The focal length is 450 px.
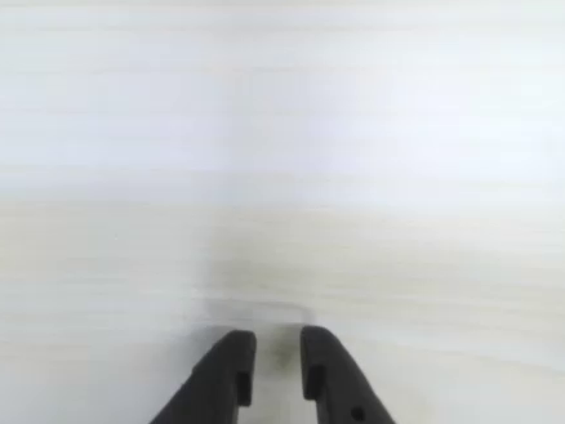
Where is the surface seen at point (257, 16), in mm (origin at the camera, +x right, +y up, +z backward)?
(-6, 46, -105)

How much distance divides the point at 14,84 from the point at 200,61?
49mm

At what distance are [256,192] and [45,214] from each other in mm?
56

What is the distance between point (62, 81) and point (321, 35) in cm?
6.5

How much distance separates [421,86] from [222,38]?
48 mm

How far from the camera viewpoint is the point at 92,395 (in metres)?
0.119

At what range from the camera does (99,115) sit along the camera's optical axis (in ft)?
0.354

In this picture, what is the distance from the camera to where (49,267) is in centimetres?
11.3

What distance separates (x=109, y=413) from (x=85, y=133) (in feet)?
0.253

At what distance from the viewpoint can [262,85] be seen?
10.8cm

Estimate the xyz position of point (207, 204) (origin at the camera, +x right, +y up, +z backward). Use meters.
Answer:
(-0.019, 0.002, -0.112)

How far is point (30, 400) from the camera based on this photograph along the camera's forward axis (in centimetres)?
11.9

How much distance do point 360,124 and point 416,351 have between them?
0.193ft

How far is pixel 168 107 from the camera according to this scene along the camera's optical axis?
10.8cm

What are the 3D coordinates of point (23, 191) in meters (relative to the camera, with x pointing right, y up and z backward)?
(-0.068, 0.005, -0.110)

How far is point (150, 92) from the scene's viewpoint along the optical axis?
0.352 feet

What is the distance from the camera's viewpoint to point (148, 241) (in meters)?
0.113

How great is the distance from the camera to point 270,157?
0.110 metres
